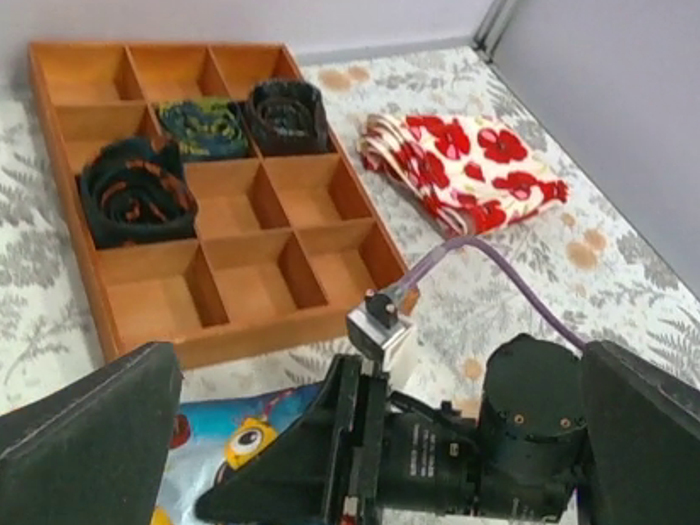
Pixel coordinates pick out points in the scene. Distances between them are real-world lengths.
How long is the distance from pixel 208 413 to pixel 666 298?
1.879 feet

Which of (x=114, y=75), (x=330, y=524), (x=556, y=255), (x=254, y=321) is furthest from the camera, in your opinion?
(x=556, y=255)

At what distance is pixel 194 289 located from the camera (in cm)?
61.9

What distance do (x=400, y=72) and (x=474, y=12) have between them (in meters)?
0.182

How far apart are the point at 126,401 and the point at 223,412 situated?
1.160 ft

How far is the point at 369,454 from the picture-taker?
0.401 metres

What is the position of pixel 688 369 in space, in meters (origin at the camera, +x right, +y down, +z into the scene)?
(0.360, 0.114, 0.753)

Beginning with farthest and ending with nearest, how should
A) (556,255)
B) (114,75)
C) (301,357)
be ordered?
(556,255), (114,75), (301,357)

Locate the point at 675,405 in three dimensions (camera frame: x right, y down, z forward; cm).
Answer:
(4.7, 2.0, 10.2)

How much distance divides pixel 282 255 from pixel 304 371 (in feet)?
0.360

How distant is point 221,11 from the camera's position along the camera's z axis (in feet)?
2.587

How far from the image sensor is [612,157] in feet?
3.140

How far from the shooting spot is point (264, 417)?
46.4 cm

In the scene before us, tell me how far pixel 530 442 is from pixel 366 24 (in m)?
0.698

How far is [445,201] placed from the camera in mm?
761

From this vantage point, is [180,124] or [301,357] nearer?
[301,357]

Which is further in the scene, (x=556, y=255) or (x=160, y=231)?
(x=556, y=255)

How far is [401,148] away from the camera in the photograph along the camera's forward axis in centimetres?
78.0

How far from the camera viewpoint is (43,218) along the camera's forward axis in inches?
24.85

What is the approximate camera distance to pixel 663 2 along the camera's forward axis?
2.779 ft

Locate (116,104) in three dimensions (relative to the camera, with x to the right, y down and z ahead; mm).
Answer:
(-211, -144, 675)

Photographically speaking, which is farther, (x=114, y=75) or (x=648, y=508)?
(x=114, y=75)

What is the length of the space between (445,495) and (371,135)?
0.467 metres
